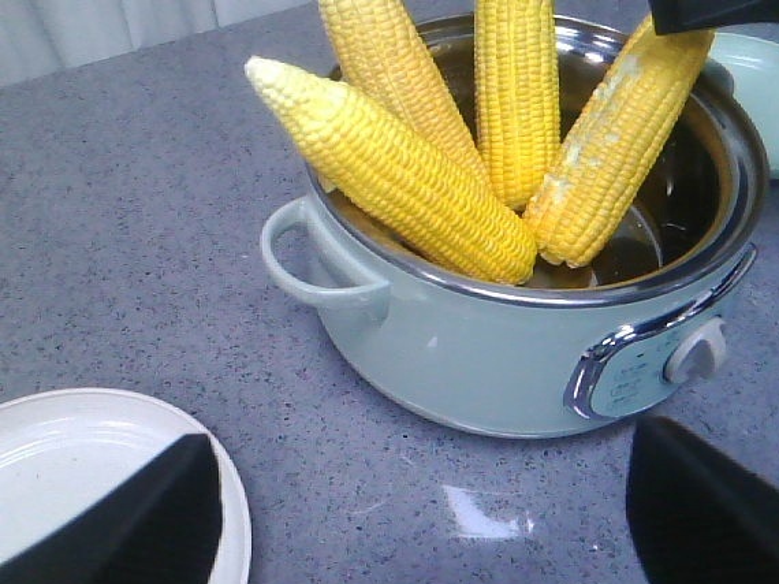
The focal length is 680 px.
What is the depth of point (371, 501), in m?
0.370
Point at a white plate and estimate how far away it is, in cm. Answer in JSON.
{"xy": [71, 443], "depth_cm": 37.0}
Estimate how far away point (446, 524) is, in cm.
36.3
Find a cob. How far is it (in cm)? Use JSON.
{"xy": [390, 170], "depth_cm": 31.1}
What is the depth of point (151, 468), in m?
0.101
